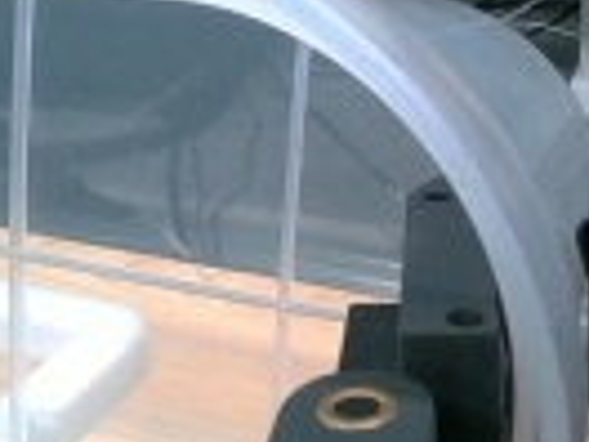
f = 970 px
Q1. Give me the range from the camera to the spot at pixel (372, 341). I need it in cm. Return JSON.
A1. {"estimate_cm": 9.0}

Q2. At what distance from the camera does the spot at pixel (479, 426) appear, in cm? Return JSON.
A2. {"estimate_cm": 7.7}

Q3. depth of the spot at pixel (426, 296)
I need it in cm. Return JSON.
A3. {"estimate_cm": 8.2}

